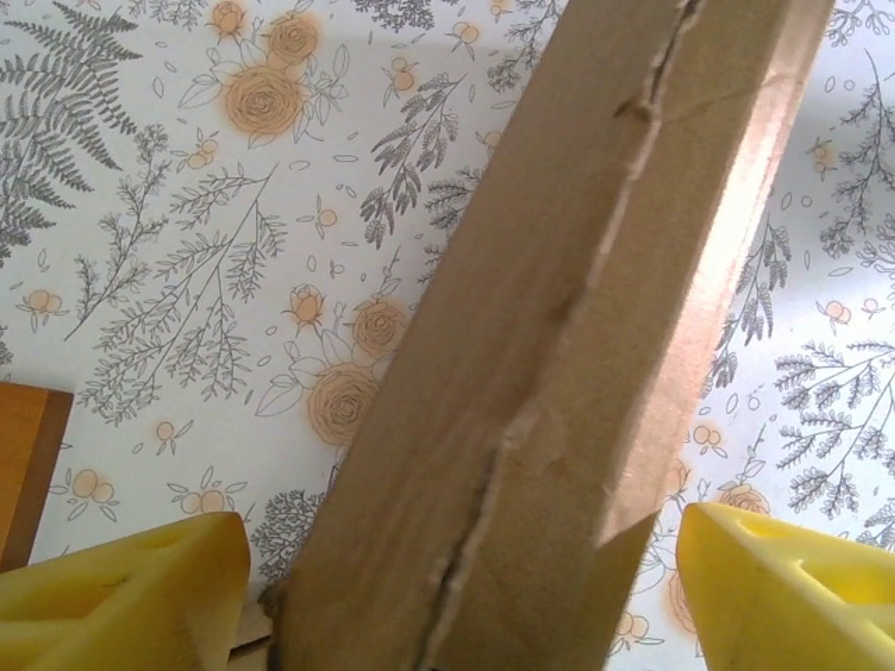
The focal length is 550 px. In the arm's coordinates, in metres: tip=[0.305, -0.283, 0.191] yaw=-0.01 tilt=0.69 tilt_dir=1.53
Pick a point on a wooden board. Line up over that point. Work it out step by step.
Wooden board: at (32, 413)
Where the gripper would land: (452, 491)
Error right in the image ~ -0.189 m
Error up in the image ~ 0.036 m
Image right, in the arm's axes = (cos(yaw), sin(yaw)) = (cos(-0.01), sin(-0.01)) = (1.000, -0.010)
Image up, in the arm's axes = (-sin(yaw), cos(yaw)) = (0.010, 1.000)
Move = error right * image right + error up * image up = -0.189 * (1.000, -0.010) + 0.036 * (0.010, 1.000) = (-0.189, 0.038) m
New position = tip + move = (0.305, -0.283) + (-0.189, 0.038) = (0.116, -0.245) m
Distance to move = sqrt((-0.189)**2 + 0.038**2) = 0.193 m
Lined up already (within 0.02 m)? 0.193 >= 0.02, so no
